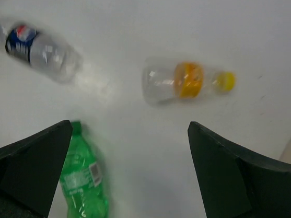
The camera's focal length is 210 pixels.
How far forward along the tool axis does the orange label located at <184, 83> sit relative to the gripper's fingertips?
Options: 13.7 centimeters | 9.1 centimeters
13.7 centimeters
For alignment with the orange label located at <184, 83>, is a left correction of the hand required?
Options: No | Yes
No
